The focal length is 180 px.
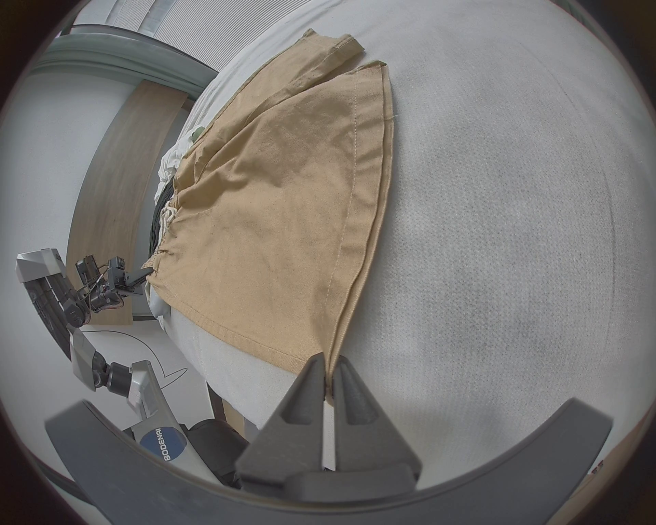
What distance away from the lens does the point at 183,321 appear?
29.7 centimetres

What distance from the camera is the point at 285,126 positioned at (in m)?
0.126

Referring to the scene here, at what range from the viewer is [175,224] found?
0.270 m

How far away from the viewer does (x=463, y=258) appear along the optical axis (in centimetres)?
7.0

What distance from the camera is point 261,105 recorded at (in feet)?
0.457

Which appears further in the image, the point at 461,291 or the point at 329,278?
the point at 329,278

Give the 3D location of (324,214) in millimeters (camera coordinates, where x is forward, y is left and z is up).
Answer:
(116, 2, 33)

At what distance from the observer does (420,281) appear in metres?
0.081

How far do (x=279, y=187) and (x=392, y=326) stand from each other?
135 millimetres

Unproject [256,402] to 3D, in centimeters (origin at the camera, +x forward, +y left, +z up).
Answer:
(15.4, 7.6, -14.9)

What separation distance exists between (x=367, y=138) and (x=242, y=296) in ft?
0.534

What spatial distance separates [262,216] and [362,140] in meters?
0.100

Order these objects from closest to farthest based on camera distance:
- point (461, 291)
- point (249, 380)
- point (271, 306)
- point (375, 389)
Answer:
1. point (461, 291)
2. point (375, 389)
3. point (271, 306)
4. point (249, 380)

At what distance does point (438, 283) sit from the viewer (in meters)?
0.076

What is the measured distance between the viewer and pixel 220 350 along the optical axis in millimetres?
198

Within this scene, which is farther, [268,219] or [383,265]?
[268,219]

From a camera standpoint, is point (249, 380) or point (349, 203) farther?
point (249, 380)

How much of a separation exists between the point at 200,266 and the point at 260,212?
0.135 m

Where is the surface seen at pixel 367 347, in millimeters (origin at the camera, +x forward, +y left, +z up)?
(95, -23, -48)

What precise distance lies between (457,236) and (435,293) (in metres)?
0.029

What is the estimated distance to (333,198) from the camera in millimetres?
113

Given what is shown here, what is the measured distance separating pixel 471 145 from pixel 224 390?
1.155 ft

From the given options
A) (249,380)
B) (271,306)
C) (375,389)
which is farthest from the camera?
(249,380)
